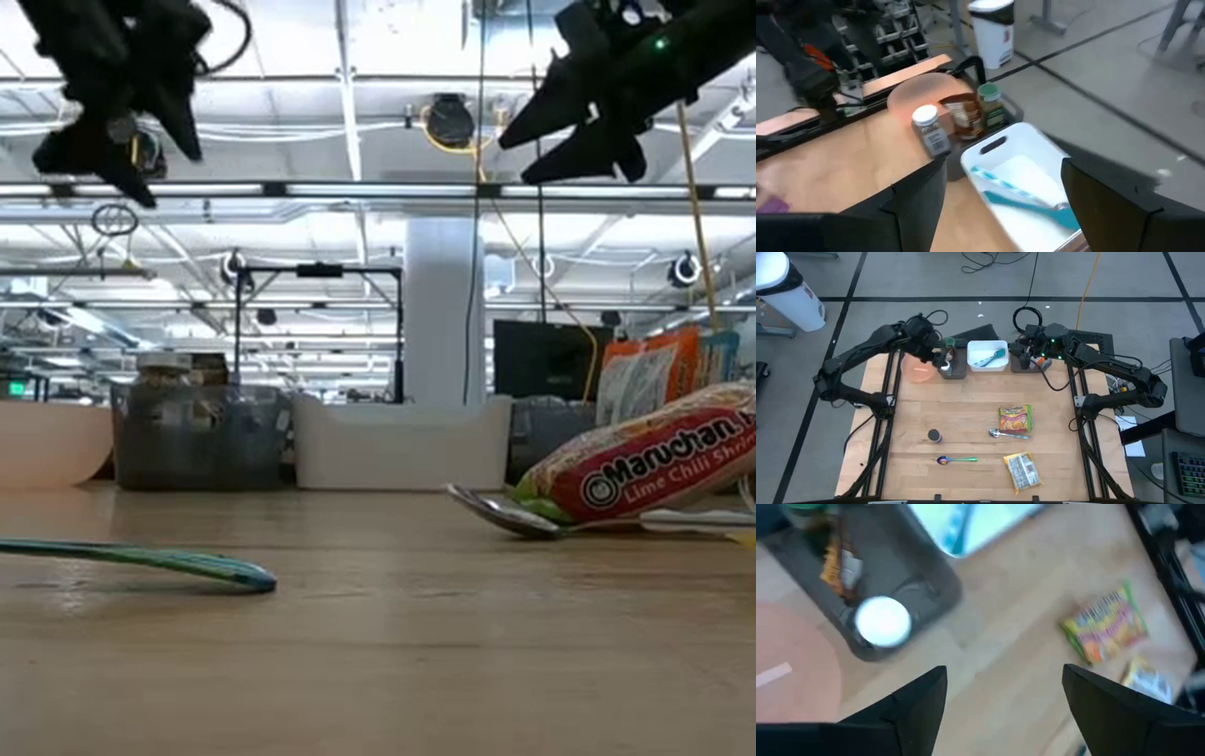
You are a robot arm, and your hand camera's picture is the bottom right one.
So how far away from us is the spot at pixel column 1169, row 539 in this picture in millimeters? Answer in a sentence.

The photo places the spot at pixel column 1169, row 539 at a depth of 541 millimeters.

So how far away from us is the silvery packet seen at column 1146, row 679 in this picture in millimeters? Answer in a sentence.

The photo places the silvery packet seen at column 1146, row 679 at a depth of 485 millimeters.

So how far away from us is the spot at pixel column 1161, row 596 in this picture in millimeters? Answer in a sentence.

The photo places the spot at pixel column 1161, row 596 at a depth of 580 millimeters.

So how far away from us is the spot at pixel column 1012, row 645 in this picture in millimeters? Answer in a sentence.

The photo places the spot at pixel column 1012, row 645 at a depth of 385 millimeters.

